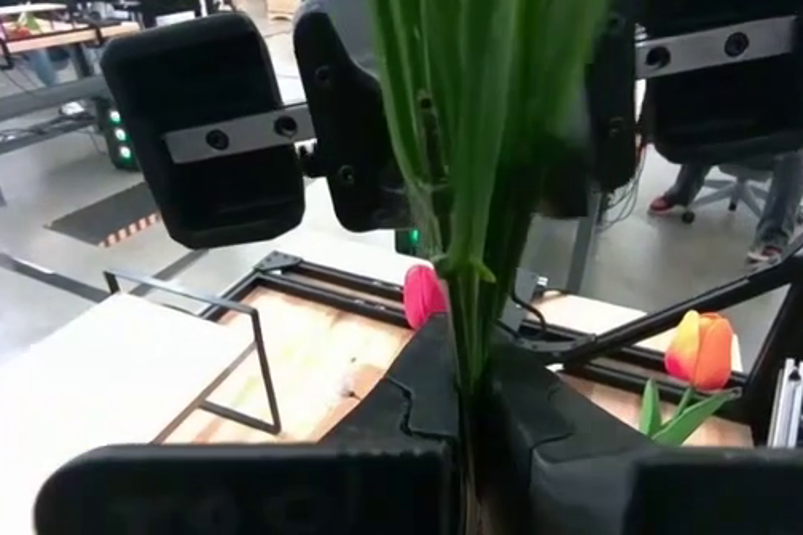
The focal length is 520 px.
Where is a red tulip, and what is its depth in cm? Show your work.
Position in the image: (697, 357)
Edges: (689, 383), (721, 315)
Apparent size = √((721 - 689)² + (383 - 315)²) = 75 px
True size ≈ 4.6 cm
Depth = focal length × true size / apparent size = 520 × 4.6 / 75 = 31.9 cm
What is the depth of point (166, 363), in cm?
49.2
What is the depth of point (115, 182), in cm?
327.0
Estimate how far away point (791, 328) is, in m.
0.544
